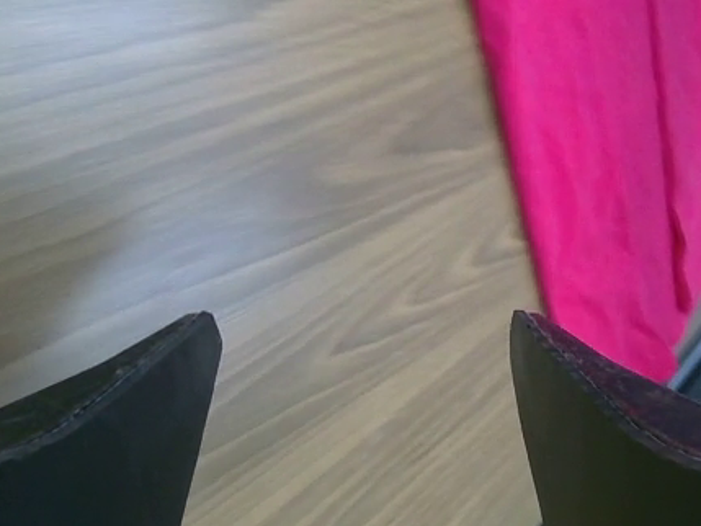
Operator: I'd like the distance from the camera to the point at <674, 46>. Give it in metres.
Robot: Around 0.433 m.
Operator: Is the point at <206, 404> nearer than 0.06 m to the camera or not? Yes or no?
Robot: No.
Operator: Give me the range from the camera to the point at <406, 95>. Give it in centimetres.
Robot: Around 26.0 cm.
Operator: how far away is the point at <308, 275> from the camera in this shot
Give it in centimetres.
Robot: Around 23.5 cm.
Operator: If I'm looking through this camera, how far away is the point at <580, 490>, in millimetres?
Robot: Around 100 mm.
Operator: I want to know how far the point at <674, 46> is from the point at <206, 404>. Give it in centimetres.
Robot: Around 42.9 cm.
